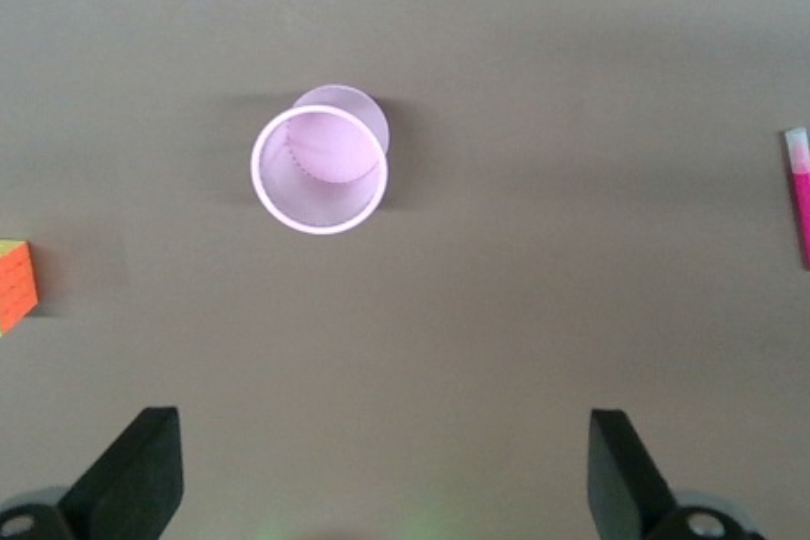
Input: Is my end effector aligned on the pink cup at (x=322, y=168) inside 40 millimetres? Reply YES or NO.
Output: NO
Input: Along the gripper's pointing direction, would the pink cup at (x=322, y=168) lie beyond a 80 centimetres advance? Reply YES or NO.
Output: NO
